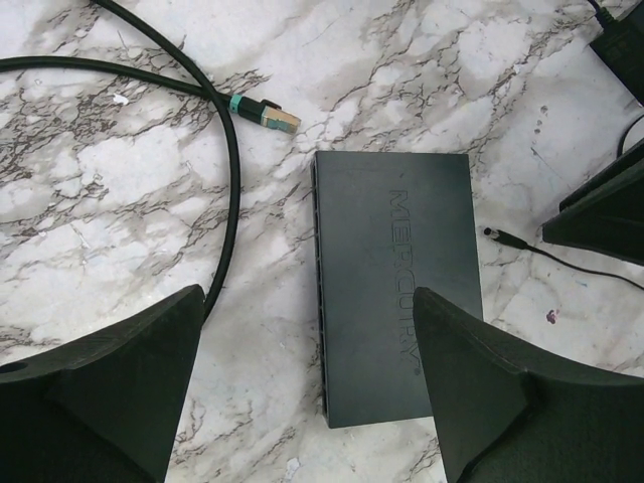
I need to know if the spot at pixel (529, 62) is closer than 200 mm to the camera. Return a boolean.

false

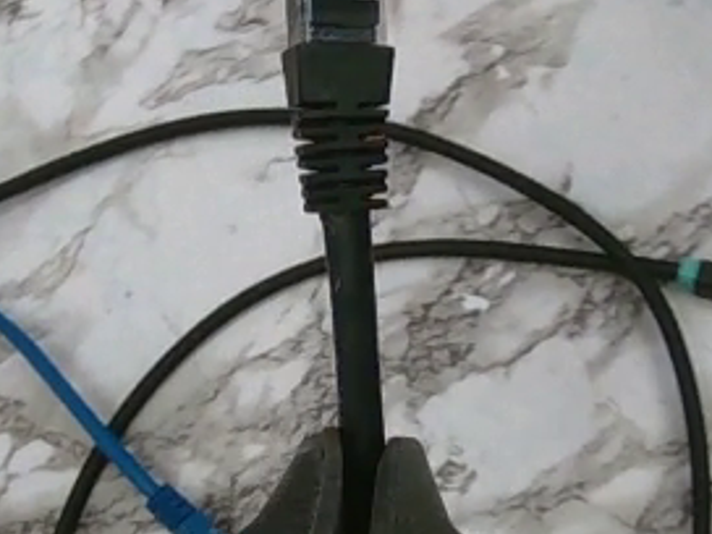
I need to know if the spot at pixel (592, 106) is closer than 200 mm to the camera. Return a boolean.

false

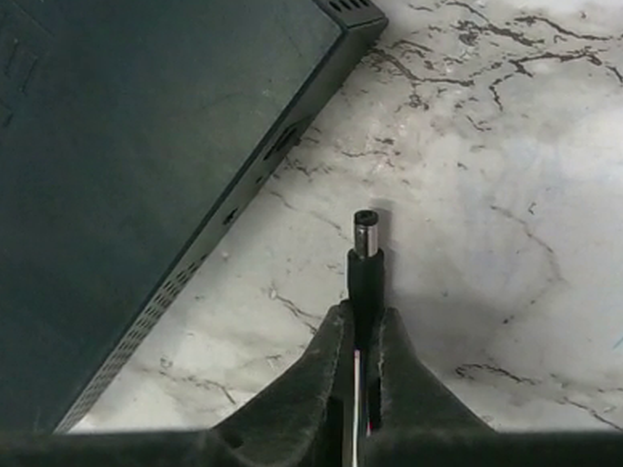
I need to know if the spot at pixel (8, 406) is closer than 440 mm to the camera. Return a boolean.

true

